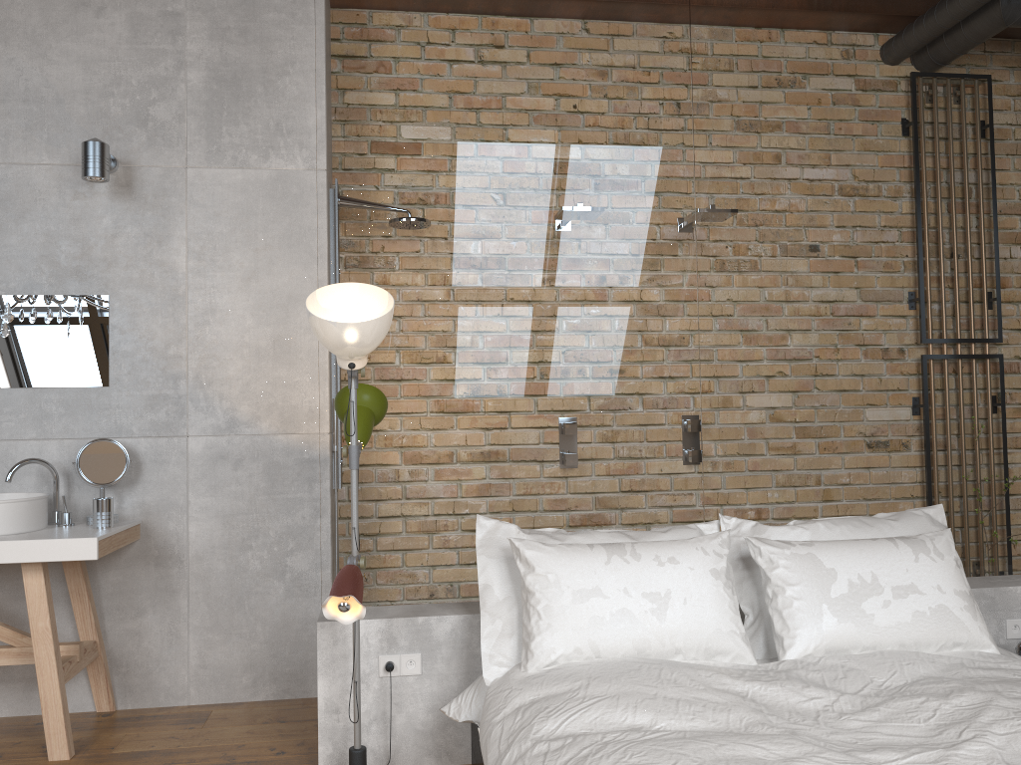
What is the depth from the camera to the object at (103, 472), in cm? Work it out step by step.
Opposite edges: (113, 439), (89, 525)
Real size parallel to the image plane ≈ 35.5 cm
Size in pixels = √((113 − 89)² + (525 − 439)²) = 89 px
Focal length ≈ 880 px
Depth = focal length × real size ÷ size in pixels = 880 × 35.5 ÷ 89 = 351.0 cm
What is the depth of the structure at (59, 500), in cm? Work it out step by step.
Opposite edges: (10, 469), (74, 524)
Real size parallel to the image plane ≈ 33.3 cm
Size in pixels = √((74 − 10)² + (524 − 469)²) = 84 px
Depth = focal length × real size ÷ size in pixels = 880 × 33.3 ÷ 84 = 348.9 cm
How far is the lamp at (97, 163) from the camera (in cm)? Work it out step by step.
Opposite edges: (97, 138), (97, 182)
Real size parallel to the image plane ≈ 17.6 cm
Size in pixels = 182 − 138 = 44 px
Depth = focal length × real size ÷ size in pixels = 880 × 17.6 ÷ 44 = 352.0 cm
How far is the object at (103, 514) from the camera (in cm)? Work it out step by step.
Opposite edges: (102, 497), (102, 528)
Real size parallel to the image plane ≈ 12.0 cm
Size in pixels = 528 − 497 = 31 px
Depth = focal length × real size ÷ size in pixels = 880 × 12.0 ÷ 31 = 340.6 cm
